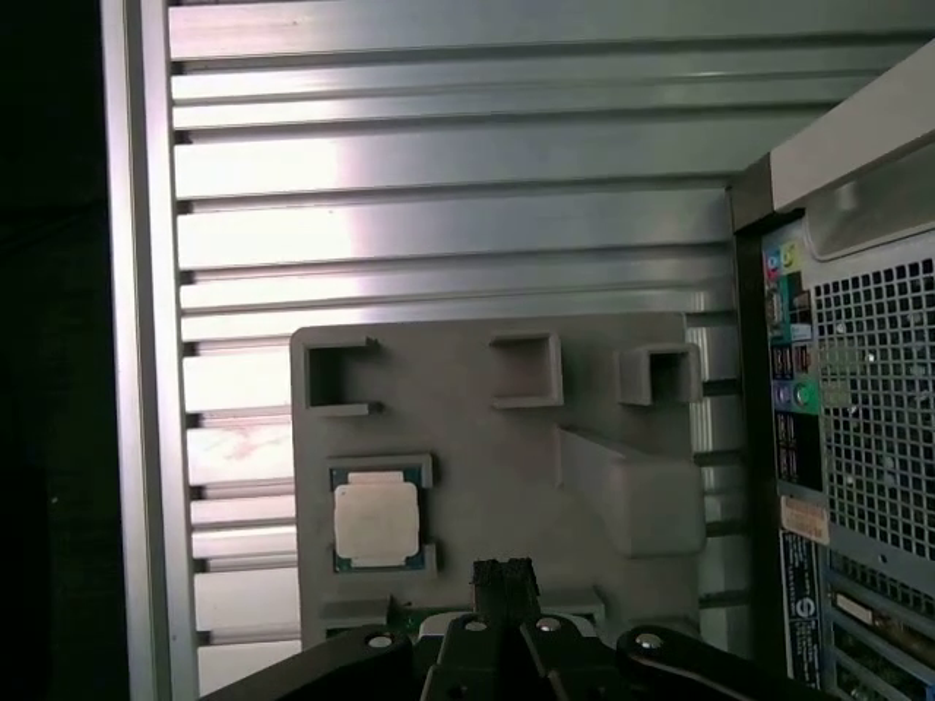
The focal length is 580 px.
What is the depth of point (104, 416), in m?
1.139
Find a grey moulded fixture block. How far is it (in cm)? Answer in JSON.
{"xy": [658, 373], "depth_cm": 30.8}
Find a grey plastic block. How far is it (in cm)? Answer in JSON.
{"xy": [647, 497], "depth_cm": 17.8}
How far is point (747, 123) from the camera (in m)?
0.331
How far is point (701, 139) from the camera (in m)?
0.330
